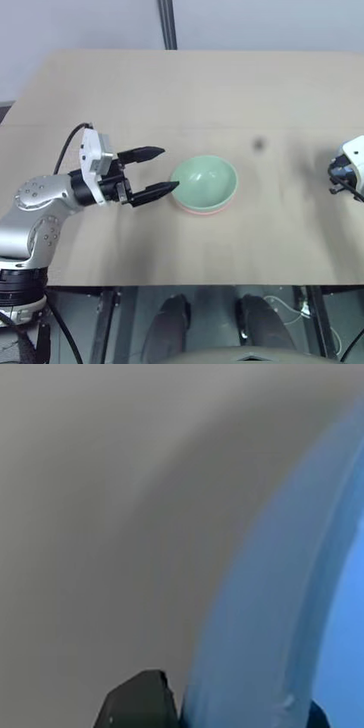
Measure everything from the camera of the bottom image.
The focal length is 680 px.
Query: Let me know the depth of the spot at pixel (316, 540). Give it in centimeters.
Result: 6
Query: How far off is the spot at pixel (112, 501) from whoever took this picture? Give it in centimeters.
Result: 16
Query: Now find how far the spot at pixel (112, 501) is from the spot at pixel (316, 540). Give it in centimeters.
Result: 10
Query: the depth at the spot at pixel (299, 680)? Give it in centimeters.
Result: 6
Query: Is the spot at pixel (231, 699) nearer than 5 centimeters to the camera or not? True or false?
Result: False.
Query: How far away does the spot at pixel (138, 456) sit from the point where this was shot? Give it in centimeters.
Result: 17
